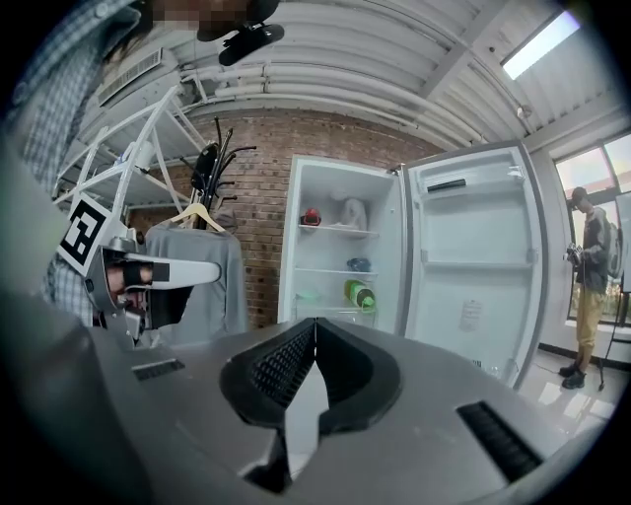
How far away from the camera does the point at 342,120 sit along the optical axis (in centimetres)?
117.9

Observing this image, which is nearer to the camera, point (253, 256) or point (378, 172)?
point (378, 172)

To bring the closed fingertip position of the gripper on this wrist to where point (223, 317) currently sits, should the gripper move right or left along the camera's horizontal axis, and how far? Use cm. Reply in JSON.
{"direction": "left", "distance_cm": 39.2}

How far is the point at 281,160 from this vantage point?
1.08m

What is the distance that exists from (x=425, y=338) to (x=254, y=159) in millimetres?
1501

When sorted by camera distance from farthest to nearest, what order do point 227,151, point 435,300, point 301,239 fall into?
point 227,151 > point 301,239 > point 435,300

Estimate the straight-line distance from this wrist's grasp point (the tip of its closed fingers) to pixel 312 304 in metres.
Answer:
0.72

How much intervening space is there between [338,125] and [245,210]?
1.16 m

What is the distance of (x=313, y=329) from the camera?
0.10 m

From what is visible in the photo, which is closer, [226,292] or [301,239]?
[226,292]

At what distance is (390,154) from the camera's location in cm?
120.6

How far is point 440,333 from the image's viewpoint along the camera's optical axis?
36.0 centimetres

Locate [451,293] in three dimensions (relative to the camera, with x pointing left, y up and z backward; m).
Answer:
(-0.419, -0.136, -0.362)

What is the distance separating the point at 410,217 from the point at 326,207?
1.497 ft

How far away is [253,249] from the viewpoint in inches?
39.43

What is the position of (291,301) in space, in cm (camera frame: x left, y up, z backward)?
(8.9, -18.3, -51.0)

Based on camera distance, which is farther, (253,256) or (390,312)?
(253,256)

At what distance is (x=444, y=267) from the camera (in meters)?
0.39

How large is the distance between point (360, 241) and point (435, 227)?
46.8 centimetres

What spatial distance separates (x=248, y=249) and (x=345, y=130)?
4.439ft

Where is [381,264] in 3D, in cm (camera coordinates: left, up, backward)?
(-31.2, -7.3, -68.4)

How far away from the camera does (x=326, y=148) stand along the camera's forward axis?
3.736 ft

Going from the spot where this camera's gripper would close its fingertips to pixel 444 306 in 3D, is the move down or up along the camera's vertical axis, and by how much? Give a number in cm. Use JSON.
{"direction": "down", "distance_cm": 12.7}

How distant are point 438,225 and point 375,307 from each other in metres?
0.45

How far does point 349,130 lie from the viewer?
117.8cm

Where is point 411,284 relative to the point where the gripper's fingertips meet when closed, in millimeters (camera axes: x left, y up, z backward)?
(-349, -72, -370)

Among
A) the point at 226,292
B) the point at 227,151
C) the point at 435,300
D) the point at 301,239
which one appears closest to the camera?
the point at 435,300
